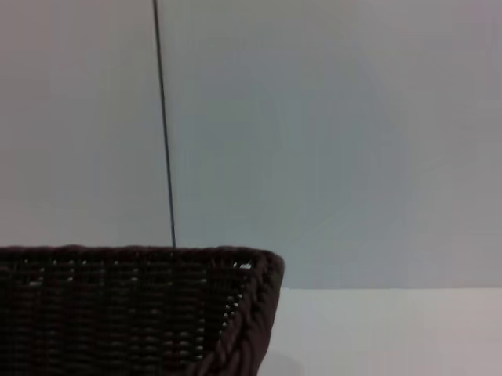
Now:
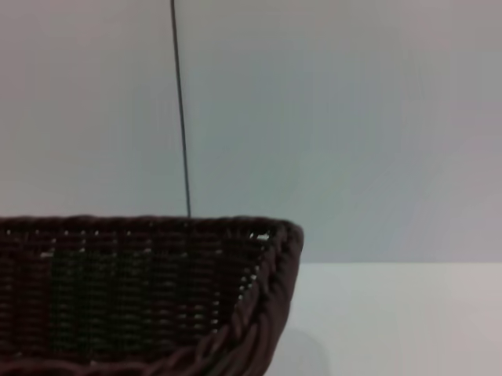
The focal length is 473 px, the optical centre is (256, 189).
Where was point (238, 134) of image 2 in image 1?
[220, 165]
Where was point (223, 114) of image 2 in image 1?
[206, 146]
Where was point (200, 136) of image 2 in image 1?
[184, 166]
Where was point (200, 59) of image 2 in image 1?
[185, 94]
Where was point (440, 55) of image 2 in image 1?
[410, 95]
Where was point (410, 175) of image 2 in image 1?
[384, 207]
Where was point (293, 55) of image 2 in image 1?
[274, 92]
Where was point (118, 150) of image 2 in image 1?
[103, 178]
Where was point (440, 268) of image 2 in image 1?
[413, 296]
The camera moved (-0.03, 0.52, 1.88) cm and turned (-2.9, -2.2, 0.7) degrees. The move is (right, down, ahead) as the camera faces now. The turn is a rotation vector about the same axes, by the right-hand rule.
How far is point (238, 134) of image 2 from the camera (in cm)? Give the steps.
Same point in image 1: (220, 165)
Lens distortion: small
Without the rotation = (220, 165) rotated by (2.9, 2.2, -0.7) degrees = (238, 141)
Shift in y = 141 - 134 = 7 px, too small to triangulate
Depth by eye: about 48.4 cm
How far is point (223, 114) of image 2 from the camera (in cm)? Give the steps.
Same point in image 1: (206, 146)
Lens distortion: small
Without the rotation = (206, 146) rotated by (2.9, 2.2, -0.7) degrees = (223, 122)
Shift in y = 122 - 114 = 8 px, too small to triangulate
Depth by eye: about 47.7 cm
